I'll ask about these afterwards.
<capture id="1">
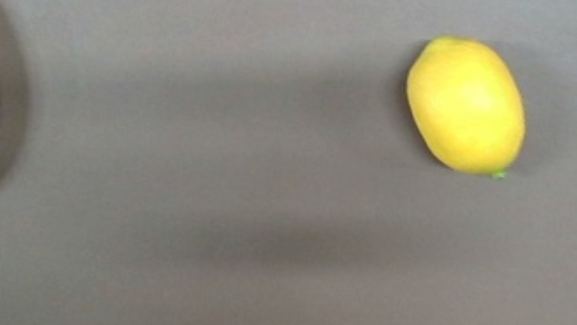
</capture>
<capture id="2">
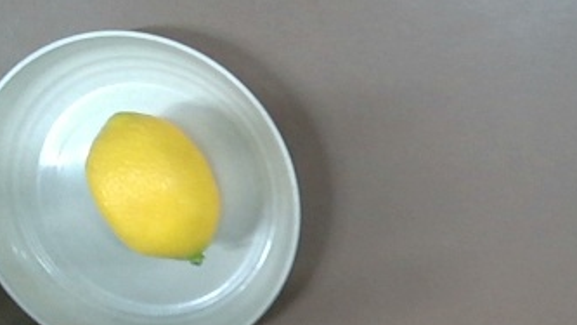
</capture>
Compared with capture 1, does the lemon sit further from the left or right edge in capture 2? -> right
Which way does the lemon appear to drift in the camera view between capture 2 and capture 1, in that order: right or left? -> right
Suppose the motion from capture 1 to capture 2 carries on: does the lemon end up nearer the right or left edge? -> left
